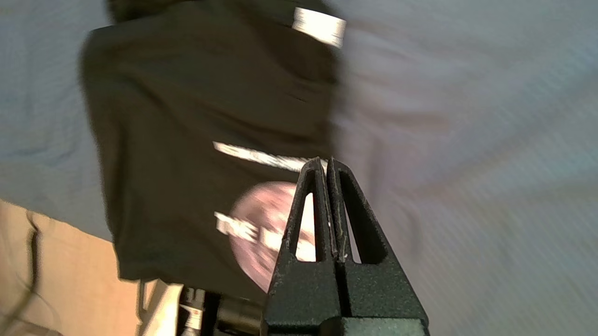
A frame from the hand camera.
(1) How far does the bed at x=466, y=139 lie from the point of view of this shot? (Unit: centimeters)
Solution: Close to 27 cm.
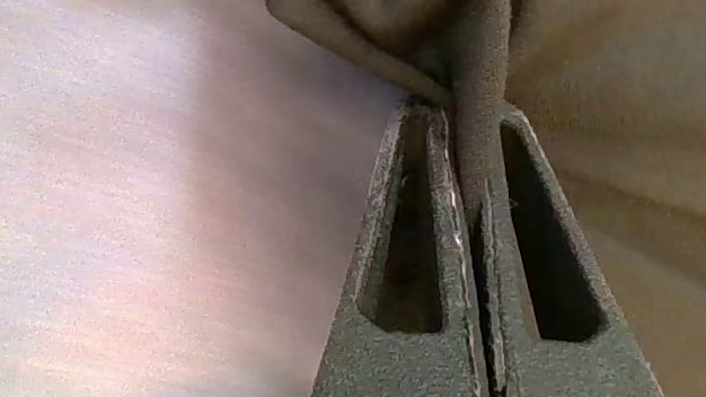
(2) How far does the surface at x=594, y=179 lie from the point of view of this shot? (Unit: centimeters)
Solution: Close to 15 cm.
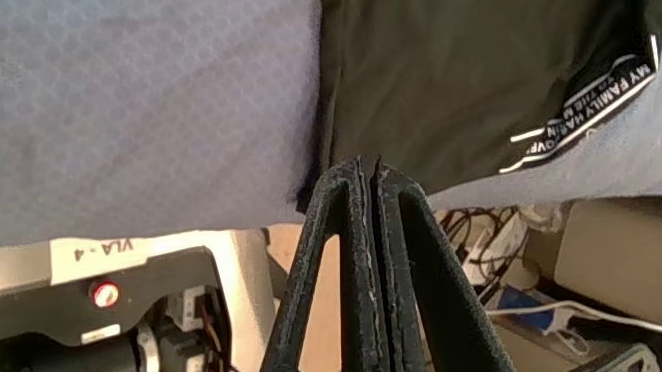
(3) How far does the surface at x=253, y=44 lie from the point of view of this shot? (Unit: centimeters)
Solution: Close to 28 cm.
